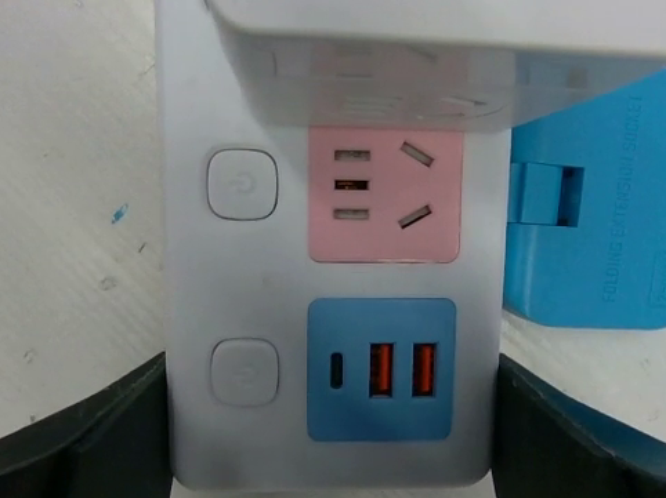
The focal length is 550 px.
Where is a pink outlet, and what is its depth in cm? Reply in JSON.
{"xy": [382, 193], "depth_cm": 11.7}
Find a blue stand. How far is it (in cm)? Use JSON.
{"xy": [605, 210], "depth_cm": 13.1}
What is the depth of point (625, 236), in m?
0.133
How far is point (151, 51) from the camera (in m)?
0.137
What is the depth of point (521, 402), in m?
0.114
